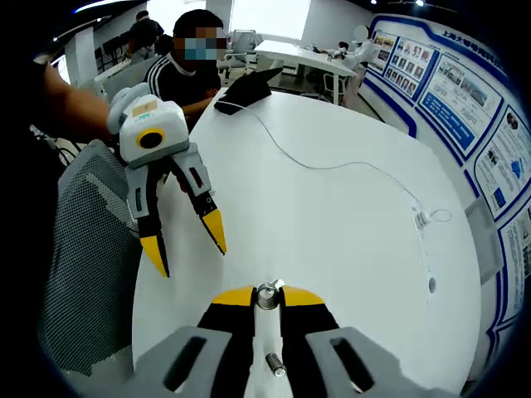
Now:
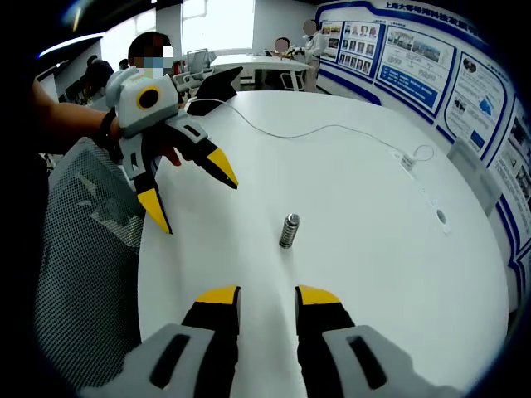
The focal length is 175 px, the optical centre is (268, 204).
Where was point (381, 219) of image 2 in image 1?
[370, 281]
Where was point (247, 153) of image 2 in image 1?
[263, 179]
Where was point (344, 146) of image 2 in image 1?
[365, 189]
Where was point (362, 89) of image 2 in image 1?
[402, 110]
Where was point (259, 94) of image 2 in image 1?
[294, 101]
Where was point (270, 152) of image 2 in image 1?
[287, 183]
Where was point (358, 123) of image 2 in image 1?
[387, 161]
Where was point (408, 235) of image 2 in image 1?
[390, 301]
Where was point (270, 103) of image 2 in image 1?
[304, 115]
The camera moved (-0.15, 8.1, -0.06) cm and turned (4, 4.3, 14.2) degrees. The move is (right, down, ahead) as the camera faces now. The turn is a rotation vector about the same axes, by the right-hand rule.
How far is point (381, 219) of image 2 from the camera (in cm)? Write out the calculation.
Match in image 1: (370, 281)
Lens distortion: too large to triangulate
Estimated depth ≈ 25.0 cm
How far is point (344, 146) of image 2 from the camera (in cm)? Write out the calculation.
Match in image 1: (365, 189)
Lens distortion: too large to triangulate
Estimated depth ≈ 37.3 cm
